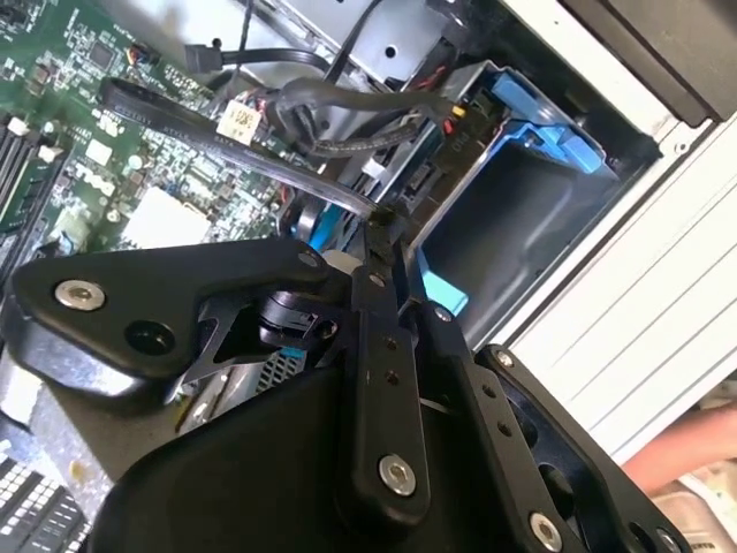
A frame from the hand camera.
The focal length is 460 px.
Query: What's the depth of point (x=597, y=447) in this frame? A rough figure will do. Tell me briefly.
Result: That's 10 cm.
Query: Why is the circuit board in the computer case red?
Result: It's green, not red.
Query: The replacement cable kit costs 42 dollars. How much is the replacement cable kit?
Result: The replacement cable kit costs 42 dollars.
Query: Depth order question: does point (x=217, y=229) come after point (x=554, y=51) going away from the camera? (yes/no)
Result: Yes.
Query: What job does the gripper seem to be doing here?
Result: It seems to be handling a cable inside an open computer.
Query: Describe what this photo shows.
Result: A black gripper reaches into an open computer case, with its jaws near a bundle of cables. A green circuit board is on the left, and blue plastic parts surround a dark bay in the case. Part of a keyboard shows at the lower left, and someone's bare skin is visible at the right edge.
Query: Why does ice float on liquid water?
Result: Ice floats because it is less dense than liquid water.
